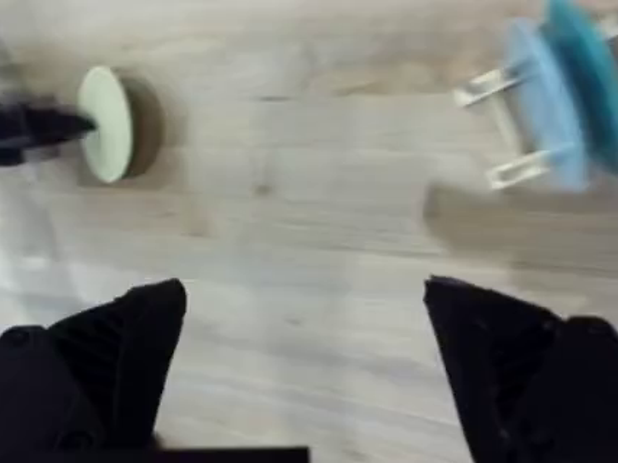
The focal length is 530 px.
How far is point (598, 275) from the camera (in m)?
0.393
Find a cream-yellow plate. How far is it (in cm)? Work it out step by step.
Position in the image: (103, 103)
Opposite edges: (102, 66), (111, 182)
Span in the image = √((111 − 102)² + (182 − 66)²) = 116 px
Actual span ≈ 11.4 cm
Distance = focal length × actual span / span in the image = 530 × 11.4 / 116 = 52.1 cm
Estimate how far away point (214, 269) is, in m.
0.542
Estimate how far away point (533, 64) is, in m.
0.323
